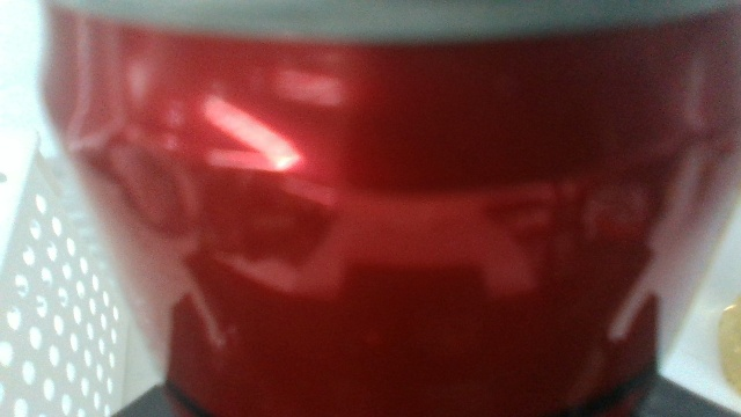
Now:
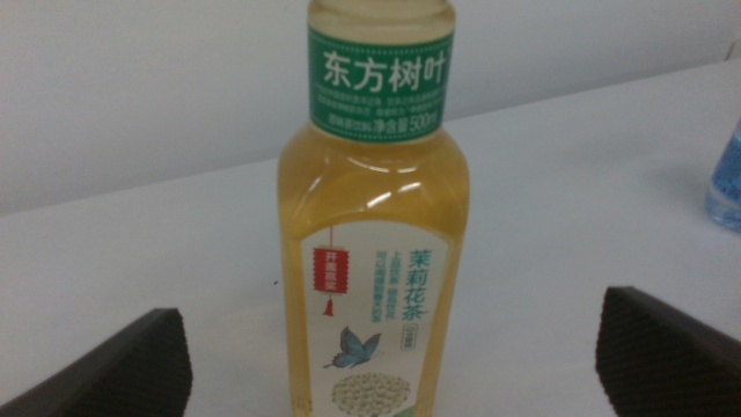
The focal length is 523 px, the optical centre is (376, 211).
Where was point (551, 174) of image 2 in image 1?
out of view
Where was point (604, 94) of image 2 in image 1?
out of view
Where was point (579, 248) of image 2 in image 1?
out of view
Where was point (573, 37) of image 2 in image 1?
out of view
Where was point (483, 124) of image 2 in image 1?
out of view
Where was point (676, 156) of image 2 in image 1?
out of view
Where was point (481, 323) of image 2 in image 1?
out of view
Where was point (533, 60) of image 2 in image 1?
out of view
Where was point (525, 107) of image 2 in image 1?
out of view
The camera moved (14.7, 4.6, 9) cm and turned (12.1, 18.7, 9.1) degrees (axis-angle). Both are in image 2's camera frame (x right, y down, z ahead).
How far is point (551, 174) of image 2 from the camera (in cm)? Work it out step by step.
In image 1: out of view, so can't triangulate
Depth by eye ≈ 42.3 cm
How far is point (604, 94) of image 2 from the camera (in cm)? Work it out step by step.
In image 1: out of view, so can't triangulate
Depth by eye ≈ 55.0 cm
